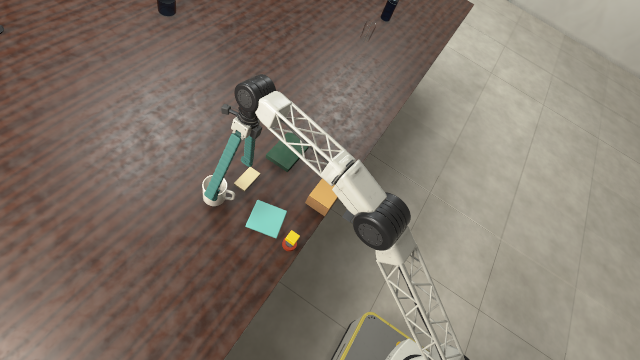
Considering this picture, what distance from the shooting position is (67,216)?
1335 millimetres

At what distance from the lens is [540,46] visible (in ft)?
14.459

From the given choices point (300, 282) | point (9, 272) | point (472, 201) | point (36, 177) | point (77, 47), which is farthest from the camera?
point (472, 201)

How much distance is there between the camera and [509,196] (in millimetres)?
3018

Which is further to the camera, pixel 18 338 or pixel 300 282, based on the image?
pixel 300 282

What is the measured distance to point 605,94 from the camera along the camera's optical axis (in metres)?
4.222

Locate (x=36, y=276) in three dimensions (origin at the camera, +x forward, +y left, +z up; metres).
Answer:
(1.215, 0.893, -0.304)

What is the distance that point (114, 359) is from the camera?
1.154 meters

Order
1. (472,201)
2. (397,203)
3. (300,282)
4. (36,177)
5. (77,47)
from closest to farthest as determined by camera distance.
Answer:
(397,203) < (36,177) < (77,47) < (300,282) < (472,201)

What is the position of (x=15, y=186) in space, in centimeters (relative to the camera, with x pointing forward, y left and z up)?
(134.2, 106.0, -2.3)

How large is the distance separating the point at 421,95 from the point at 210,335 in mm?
2769

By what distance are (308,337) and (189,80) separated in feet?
4.737

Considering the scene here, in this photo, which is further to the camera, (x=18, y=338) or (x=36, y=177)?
(x=36, y=177)

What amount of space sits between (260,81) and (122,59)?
1.034m

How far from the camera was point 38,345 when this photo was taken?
3.687 feet

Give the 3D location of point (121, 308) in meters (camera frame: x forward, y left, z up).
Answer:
(1.230, 0.633, -0.410)

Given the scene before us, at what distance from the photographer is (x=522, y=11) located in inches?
187.09

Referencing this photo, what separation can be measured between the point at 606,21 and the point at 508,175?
2809mm

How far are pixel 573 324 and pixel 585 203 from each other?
113.5 cm

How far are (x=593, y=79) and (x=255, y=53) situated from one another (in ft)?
13.596

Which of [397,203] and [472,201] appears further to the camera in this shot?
[472,201]

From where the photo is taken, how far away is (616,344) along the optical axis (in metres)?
2.555

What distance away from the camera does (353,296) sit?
7.401ft
